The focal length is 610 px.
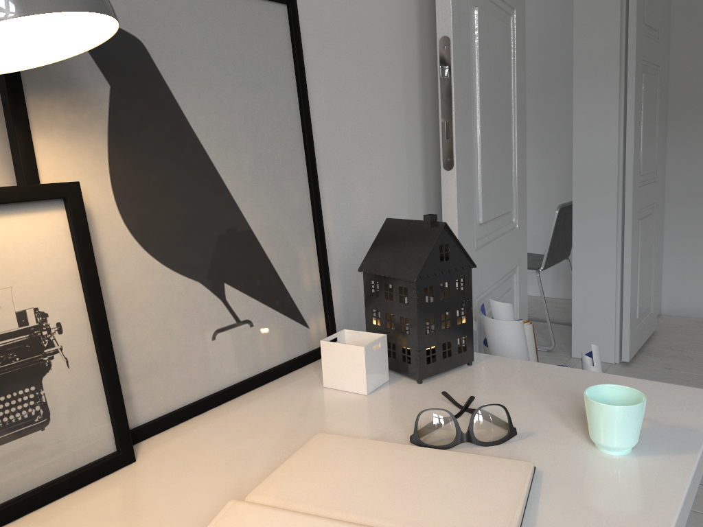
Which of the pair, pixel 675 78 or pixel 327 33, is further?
pixel 675 78

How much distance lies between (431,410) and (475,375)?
0.78 feet

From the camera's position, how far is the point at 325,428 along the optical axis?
0.78 meters

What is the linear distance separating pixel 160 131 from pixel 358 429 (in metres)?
0.47

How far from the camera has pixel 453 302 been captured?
0.94 metres

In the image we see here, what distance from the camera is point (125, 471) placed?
70 centimetres

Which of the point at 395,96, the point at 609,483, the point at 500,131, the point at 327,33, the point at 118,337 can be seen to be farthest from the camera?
the point at 500,131

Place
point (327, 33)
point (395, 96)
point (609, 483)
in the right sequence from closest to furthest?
1. point (609, 483)
2. point (327, 33)
3. point (395, 96)

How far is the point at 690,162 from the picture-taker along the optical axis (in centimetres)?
373

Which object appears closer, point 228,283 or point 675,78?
point 228,283

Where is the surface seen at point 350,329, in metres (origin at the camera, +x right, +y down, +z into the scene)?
(0.00, 0.14, 1.28)

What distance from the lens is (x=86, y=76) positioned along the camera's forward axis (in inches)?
28.8

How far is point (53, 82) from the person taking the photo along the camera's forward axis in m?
0.70

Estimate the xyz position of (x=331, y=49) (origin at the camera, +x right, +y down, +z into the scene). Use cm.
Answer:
(-4, -41, 118)

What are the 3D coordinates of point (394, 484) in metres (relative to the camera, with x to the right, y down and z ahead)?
(0.04, 0.22, 0.61)

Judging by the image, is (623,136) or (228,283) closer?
(228,283)

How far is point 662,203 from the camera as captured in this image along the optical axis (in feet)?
12.5

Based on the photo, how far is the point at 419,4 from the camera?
1418 millimetres

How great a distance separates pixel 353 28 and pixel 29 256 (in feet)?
2.68

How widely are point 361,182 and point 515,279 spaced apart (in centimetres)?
72

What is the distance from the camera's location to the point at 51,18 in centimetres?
59

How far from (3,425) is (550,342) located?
3.26 meters

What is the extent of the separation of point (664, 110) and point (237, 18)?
3486mm
